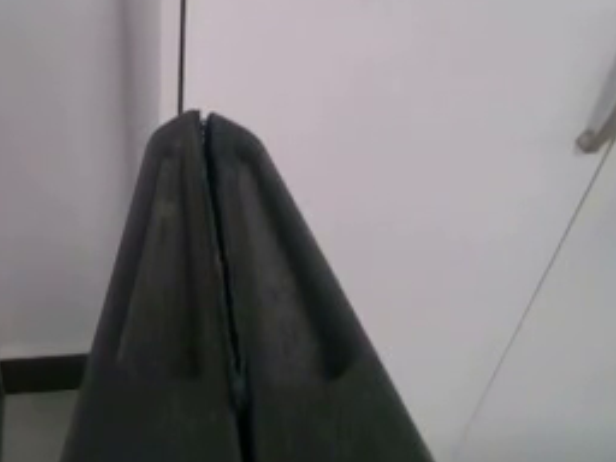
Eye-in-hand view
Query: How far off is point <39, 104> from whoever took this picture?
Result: 668 mm.
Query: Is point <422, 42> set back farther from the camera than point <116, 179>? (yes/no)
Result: No.
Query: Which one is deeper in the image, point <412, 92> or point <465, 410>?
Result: Point <465, 410>.
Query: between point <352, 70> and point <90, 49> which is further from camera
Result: Point <90, 49>.
